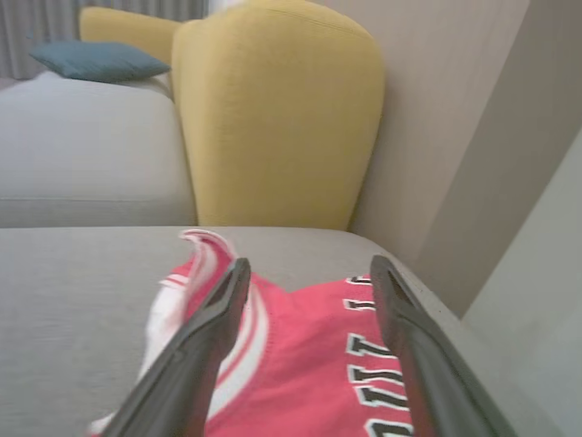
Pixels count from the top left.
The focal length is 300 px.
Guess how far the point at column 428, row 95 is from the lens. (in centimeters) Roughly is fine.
47
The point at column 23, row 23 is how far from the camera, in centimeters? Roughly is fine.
271
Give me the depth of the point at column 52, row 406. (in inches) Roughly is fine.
7
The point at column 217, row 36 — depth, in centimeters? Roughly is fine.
48
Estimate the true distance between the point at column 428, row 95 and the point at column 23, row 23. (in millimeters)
3715
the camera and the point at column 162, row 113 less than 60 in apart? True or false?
True
